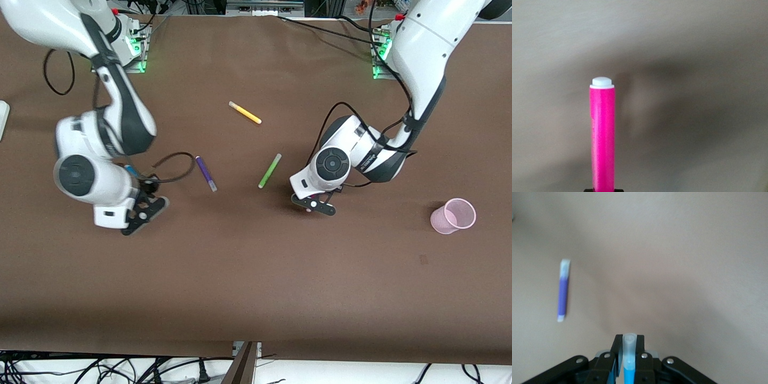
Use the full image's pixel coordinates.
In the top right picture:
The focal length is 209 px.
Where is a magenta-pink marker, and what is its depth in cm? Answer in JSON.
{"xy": [602, 148], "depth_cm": 12.8}
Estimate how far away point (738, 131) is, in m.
0.169
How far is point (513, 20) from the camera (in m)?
0.135
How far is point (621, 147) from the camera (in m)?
0.175
